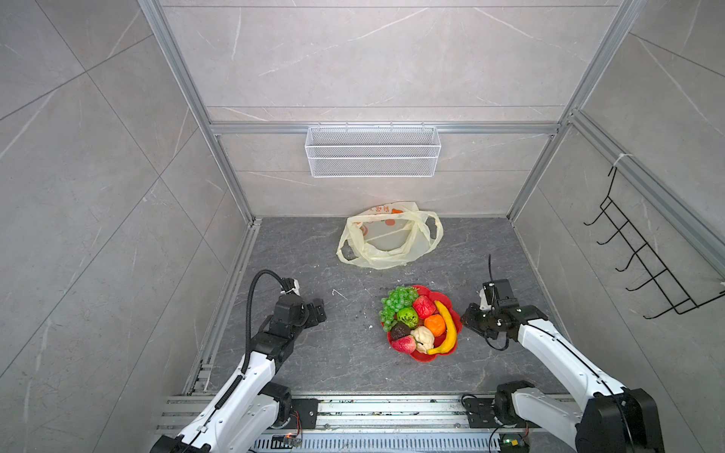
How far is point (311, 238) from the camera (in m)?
1.160
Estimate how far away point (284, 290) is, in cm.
72.4
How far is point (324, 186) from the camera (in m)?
1.141
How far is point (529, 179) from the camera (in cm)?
109.9
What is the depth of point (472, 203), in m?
1.205
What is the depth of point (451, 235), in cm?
117.4
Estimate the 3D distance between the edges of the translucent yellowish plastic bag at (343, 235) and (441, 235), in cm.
37.7
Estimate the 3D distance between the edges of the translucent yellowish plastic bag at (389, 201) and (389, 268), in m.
0.301
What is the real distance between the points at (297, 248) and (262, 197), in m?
0.279
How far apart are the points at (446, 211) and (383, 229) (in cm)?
31.8
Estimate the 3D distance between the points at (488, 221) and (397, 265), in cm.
49.1
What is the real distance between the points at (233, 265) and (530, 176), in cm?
125.0
